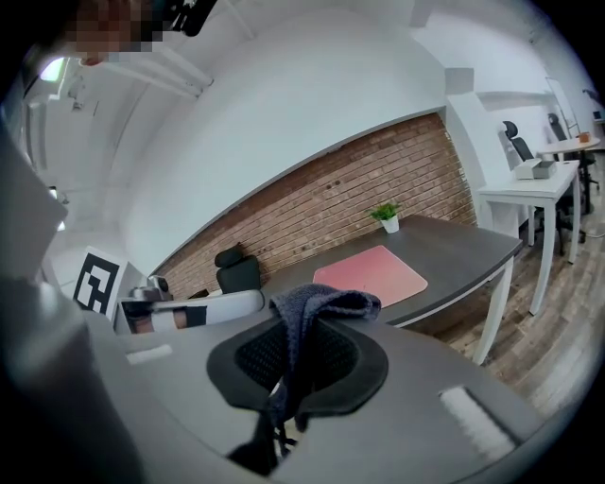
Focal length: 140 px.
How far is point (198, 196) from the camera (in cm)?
114.3
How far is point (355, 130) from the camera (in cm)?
77.7
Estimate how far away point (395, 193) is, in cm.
91.7
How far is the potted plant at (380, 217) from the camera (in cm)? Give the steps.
Physical span ≈ 15.6 cm
Opposite edges: (371, 217), (397, 218)
Apparent span = √((397 - 371)² + (218 - 217)²) = 26 px
Depth = focal length · physical span / apparent span = 140 · 15.6 / 26 = 84.0 cm
